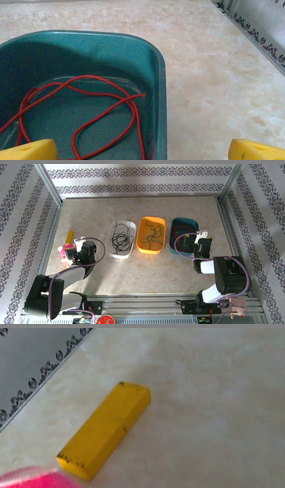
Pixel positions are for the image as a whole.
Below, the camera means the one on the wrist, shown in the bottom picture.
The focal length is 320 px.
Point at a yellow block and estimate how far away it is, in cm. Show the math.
Position in the image: (105, 430)
Edge pixels: (90, 416), (121, 441)
Size in pixels = sqrt((121 - 90)**2 + (441 - 416)**2) = 40 px
True size ~ 3.2 cm
Distance from the camera = focal length * true size / size in pixels = 320 * 3.2 / 40 = 25.6 cm
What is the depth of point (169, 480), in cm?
21.5
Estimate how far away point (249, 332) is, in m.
0.29
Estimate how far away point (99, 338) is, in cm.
35.8
